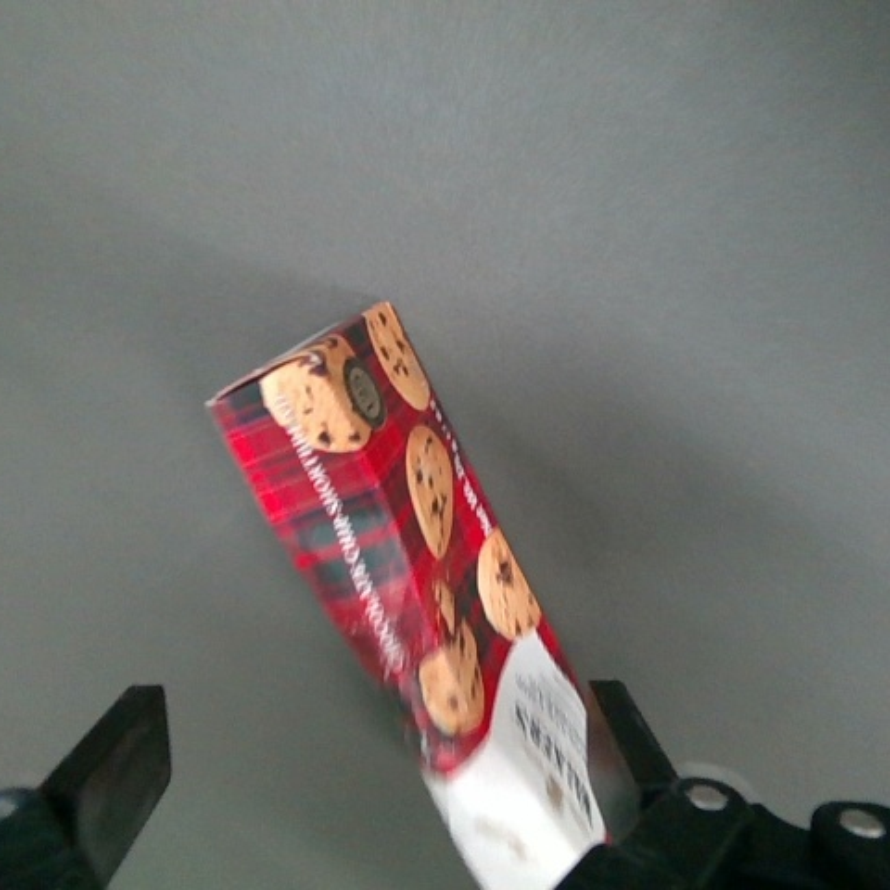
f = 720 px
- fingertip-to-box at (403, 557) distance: 3 inches
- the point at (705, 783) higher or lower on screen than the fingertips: lower
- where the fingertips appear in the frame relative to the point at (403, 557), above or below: below
